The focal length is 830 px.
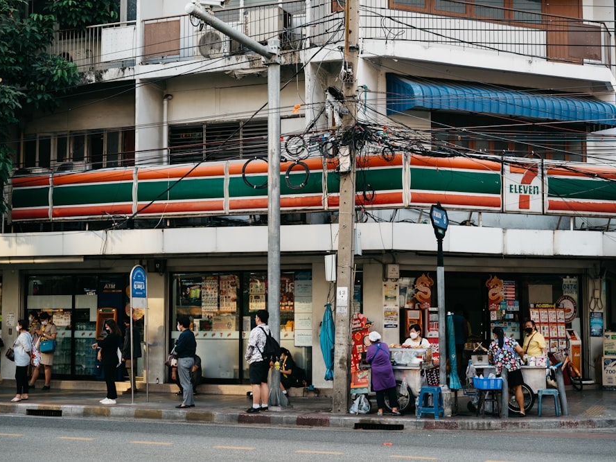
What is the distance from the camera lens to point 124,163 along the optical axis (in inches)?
870

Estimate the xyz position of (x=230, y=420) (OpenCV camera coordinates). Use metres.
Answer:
(-1.49, 3.65, 16.01)

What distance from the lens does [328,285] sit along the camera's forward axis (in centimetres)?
1971

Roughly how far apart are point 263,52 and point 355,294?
612cm

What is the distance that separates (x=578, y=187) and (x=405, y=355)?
6431 millimetres

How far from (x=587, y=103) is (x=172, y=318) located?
11.7 m

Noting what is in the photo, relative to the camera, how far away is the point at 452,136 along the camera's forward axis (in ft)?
66.9

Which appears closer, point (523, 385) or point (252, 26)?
point (523, 385)

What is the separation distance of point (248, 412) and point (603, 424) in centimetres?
655

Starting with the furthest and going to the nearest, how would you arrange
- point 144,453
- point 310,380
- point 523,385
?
1. point 310,380
2. point 523,385
3. point 144,453

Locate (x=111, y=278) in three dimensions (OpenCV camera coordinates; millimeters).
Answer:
(-5179, 1263, 21984)

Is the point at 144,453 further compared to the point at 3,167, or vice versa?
the point at 3,167

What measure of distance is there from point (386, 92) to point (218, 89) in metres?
4.54

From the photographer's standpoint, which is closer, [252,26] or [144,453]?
[144,453]

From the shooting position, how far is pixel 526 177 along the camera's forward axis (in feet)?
62.0

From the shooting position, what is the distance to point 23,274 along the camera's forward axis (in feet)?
74.4

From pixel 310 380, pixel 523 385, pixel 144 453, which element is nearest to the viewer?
pixel 144 453

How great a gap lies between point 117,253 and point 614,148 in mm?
12763

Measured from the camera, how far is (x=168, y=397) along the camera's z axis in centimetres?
1936

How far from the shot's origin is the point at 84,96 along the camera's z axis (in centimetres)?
2260

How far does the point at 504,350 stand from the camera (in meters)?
15.5

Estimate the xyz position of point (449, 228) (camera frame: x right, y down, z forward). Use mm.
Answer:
(3097, -61, 18285)

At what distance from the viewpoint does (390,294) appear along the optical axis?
62.5ft
